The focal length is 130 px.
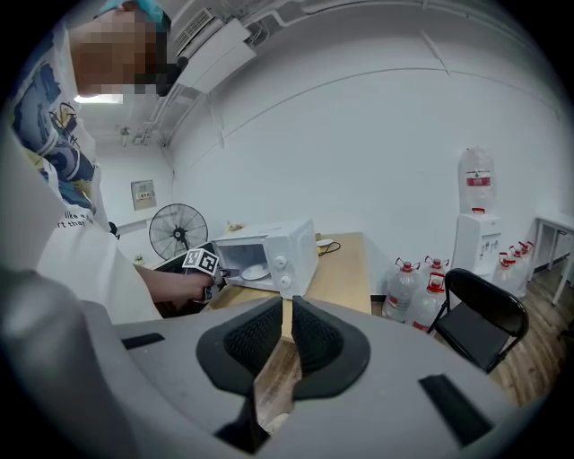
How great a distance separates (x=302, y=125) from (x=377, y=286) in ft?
5.317

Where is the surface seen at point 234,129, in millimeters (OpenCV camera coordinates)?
(-680, -1254, 1415)

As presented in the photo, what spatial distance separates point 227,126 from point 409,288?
2.537m

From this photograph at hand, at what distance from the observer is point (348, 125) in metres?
0.892

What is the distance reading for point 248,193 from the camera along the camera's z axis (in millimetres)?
1507

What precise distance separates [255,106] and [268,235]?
5.445ft

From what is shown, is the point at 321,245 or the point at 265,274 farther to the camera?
the point at 321,245

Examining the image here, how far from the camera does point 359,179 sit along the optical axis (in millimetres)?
966

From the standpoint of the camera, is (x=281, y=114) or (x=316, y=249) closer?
(x=316, y=249)

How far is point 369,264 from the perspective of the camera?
1059mm

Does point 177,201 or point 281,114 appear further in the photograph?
point 177,201

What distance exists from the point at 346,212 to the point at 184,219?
76.26 inches

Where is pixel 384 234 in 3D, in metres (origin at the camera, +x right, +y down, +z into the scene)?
(0.768, 0.044, 0.956)

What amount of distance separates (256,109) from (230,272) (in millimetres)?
1703

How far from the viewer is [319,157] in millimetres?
1068

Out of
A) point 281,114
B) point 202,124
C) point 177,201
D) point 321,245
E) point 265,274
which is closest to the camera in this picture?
point 265,274

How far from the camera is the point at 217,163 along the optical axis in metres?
1.659

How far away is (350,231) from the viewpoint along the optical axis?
3.558ft

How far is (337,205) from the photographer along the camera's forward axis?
1091mm

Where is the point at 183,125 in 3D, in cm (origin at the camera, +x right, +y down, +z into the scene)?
(-211.2, -207.3, 191.0)

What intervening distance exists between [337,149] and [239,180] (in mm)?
1135

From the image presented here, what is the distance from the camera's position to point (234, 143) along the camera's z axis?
1458 millimetres

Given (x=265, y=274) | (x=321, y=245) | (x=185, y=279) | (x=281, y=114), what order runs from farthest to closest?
(x=281, y=114) → (x=321, y=245) → (x=265, y=274) → (x=185, y=279)
